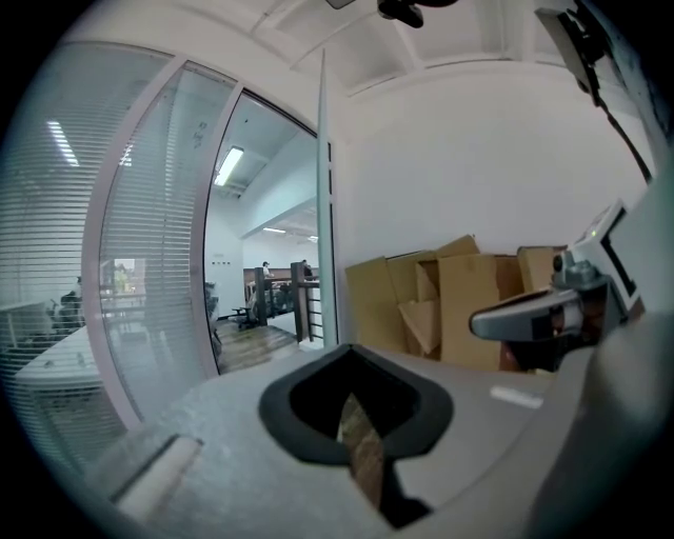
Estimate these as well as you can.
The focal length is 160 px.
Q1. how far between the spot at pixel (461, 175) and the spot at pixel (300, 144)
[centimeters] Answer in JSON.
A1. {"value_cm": 251.0}

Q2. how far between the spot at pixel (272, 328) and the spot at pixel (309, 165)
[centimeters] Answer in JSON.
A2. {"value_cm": 303.9}

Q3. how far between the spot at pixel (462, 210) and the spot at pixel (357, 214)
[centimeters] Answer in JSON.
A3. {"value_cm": 81.4}

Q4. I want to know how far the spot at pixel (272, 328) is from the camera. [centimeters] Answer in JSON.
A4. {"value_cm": 293.6}

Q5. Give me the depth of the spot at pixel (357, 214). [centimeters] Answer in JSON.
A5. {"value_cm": 133.2}

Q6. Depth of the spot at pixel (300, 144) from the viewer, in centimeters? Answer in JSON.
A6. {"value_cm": 224.0}

